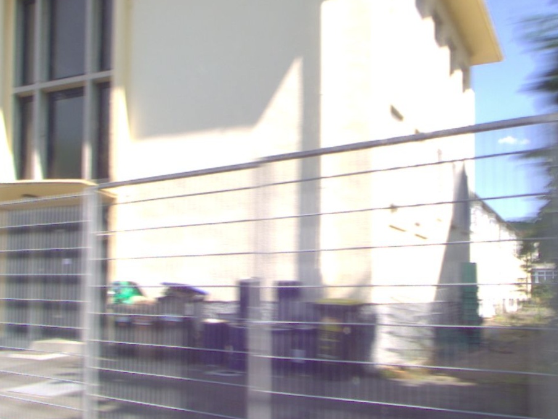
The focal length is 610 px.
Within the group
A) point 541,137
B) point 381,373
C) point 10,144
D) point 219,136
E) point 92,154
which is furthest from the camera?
point 10,144

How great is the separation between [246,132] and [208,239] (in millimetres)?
1758

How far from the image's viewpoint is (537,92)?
3.91 m

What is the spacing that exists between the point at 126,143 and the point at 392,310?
209 inches

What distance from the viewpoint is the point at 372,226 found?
854cm

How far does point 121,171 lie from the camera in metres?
10.6

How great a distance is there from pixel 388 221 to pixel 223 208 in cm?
262

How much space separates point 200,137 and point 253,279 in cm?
263

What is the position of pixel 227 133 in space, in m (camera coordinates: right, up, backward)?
(-0.82, 1.15, -9.88)

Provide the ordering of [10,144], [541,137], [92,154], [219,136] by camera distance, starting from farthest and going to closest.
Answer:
[10,144], [92,154], [219,136], [541,137]

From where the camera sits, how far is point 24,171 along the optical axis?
39.8ft

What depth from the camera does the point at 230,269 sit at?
31.3 ft

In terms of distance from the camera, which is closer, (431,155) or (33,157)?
(431,155)

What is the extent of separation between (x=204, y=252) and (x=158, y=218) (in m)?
1.07

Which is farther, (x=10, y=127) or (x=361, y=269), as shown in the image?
(x=10, y=127)

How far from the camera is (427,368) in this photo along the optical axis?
8.93 m

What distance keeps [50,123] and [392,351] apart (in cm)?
766

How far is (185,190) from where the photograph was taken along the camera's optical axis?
33.3 feet

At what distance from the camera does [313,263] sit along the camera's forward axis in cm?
891

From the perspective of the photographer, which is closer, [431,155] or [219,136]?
[219,136]

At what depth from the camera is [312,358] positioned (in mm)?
8224

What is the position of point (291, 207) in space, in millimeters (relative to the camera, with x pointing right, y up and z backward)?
(190, 15, -9176)

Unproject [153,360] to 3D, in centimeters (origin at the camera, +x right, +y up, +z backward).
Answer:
(-194, -226, -937)
